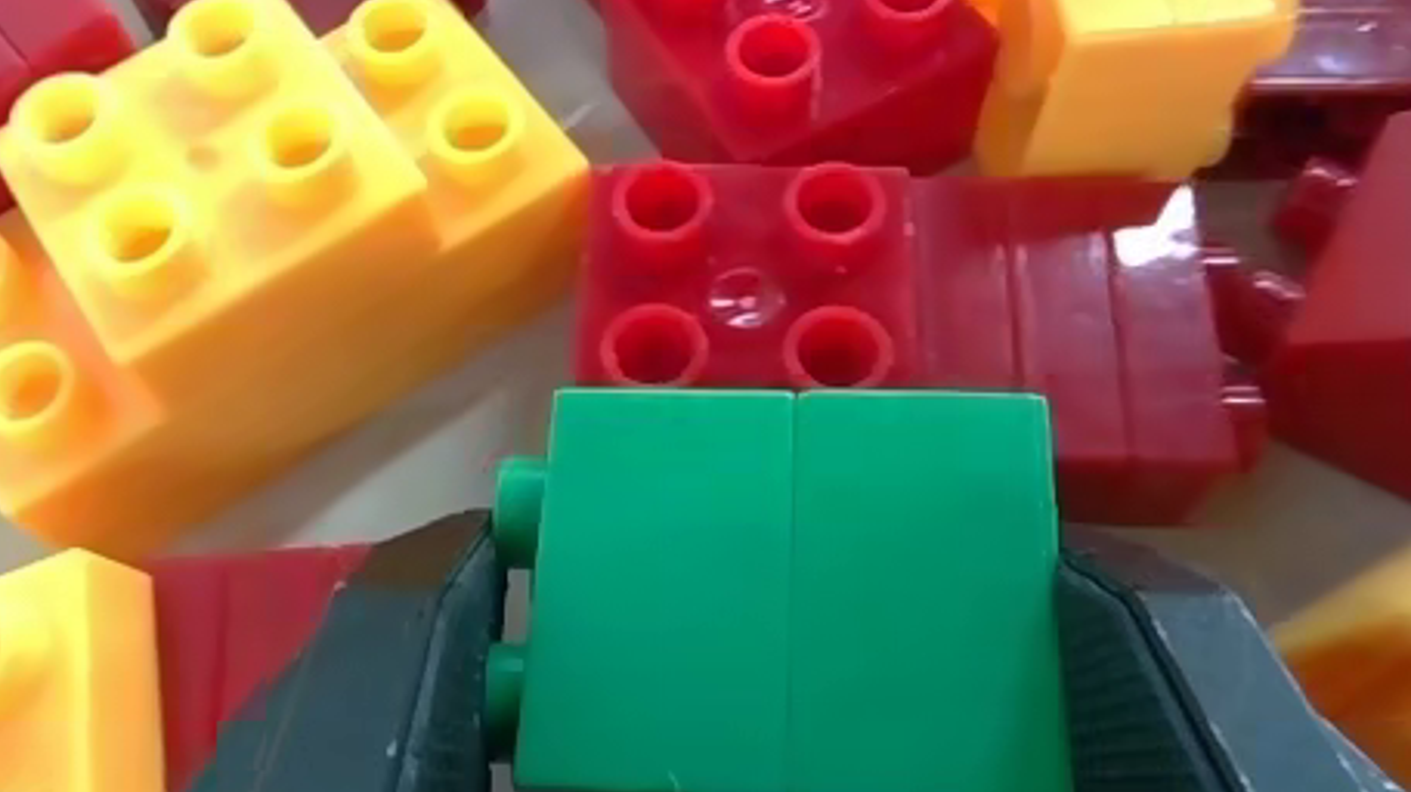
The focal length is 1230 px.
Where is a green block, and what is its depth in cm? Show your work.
Location: (775, 592)
Edges: (532, 601), (1052, 606)
Size in the image = √((1052 − 532)² + (606 − 601)²) = 520 px
Real size ≈ 3.9 cm
Depth = focal length × real size ÷ size in the image = 1230 × 3.9 ÷ 520 = 9.2 cm
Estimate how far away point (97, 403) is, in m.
0.112
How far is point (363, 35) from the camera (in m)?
0.124
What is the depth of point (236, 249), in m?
0.106
